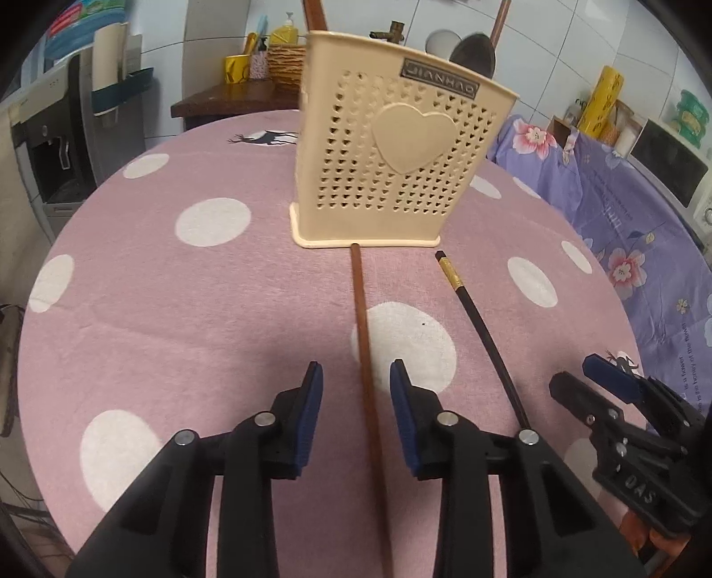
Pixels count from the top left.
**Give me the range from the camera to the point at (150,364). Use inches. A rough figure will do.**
5 in

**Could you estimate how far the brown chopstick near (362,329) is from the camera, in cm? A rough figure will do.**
17 cm

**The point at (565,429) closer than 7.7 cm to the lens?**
nope

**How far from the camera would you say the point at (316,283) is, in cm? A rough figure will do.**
19 cm

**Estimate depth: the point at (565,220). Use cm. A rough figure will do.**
40 cm

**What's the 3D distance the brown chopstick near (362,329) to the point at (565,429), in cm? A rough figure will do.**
18 cm

